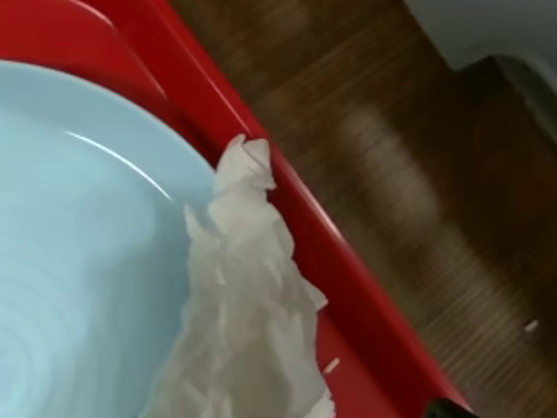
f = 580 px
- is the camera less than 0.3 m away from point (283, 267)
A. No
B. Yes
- B.
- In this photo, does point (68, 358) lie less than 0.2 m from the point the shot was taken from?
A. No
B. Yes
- B.
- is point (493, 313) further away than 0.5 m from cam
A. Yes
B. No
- B.
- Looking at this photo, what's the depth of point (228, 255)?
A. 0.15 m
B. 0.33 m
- A.
